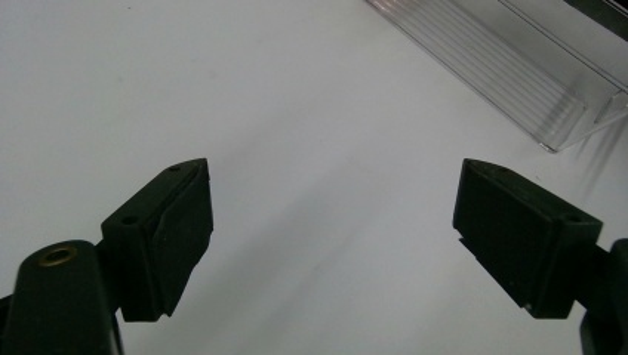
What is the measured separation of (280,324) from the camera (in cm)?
17.8

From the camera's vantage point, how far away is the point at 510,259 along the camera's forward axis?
7.9 centimetres

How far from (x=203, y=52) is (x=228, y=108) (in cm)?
5.8

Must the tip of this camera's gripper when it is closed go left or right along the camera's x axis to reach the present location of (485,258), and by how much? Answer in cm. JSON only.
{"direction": "right", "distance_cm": 3.7}

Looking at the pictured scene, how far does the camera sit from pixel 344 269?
0.654 ft

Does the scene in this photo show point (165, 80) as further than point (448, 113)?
No

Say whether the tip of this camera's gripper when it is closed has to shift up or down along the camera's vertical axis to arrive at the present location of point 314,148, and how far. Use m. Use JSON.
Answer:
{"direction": "up", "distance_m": 0.027}

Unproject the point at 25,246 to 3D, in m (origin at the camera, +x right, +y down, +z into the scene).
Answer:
(-0.153, 0.037, 0.170)

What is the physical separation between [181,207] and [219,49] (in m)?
0.213

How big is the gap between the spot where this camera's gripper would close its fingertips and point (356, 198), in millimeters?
112

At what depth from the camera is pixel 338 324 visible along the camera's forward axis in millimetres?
185

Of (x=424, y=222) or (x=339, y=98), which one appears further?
(x=339, y=98)

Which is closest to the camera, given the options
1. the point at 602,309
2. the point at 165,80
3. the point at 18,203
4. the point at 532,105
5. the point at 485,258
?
the point at 602,309

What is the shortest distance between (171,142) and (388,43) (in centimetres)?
21.4

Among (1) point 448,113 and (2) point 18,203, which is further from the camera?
(1) point 448,113

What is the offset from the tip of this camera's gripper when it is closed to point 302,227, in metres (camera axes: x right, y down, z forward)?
(-0.017, 0.026, 0.094)

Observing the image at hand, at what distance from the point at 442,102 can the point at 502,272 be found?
8.95 inches

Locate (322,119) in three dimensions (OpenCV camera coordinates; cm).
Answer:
(0.7, -4.4, 24.7)

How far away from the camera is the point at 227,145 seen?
22.1 centimetres

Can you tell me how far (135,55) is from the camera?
0.239m

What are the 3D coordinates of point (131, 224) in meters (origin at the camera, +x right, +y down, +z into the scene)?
(-0.037, 0.010, 0.065)

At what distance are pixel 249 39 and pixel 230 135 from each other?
97 millimetres

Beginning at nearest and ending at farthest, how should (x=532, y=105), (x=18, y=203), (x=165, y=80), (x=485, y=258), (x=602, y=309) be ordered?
(x=602, y=309)
(x=485, y=258)
(x=18, y=203)
(x=165, y=80)
(x=532, y=105)

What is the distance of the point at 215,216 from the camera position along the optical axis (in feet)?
0.649

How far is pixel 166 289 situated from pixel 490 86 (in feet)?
1.059

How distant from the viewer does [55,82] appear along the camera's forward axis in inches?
8.51

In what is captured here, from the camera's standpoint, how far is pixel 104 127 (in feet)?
0.684
